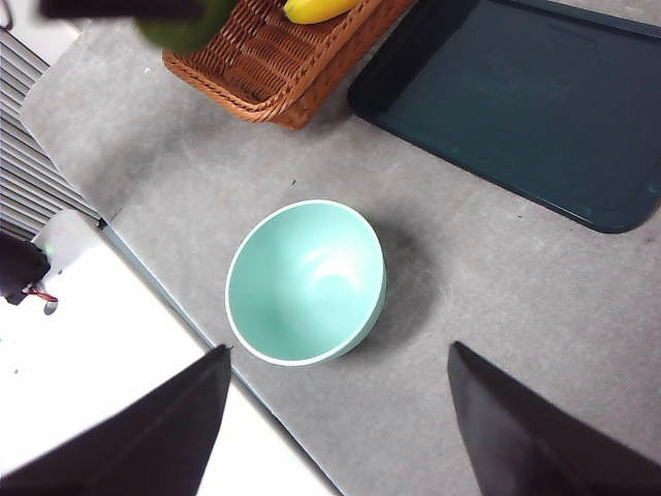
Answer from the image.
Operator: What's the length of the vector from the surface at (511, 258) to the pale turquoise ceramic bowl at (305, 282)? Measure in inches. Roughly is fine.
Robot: 6 inches.
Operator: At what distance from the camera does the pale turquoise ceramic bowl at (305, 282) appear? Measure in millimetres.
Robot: 377 millimetres.
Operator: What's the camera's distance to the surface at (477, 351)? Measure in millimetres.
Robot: 313 millimetres.
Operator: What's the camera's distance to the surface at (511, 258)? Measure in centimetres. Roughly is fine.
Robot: 33 centimetres.
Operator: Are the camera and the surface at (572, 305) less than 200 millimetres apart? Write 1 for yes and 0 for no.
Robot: 0
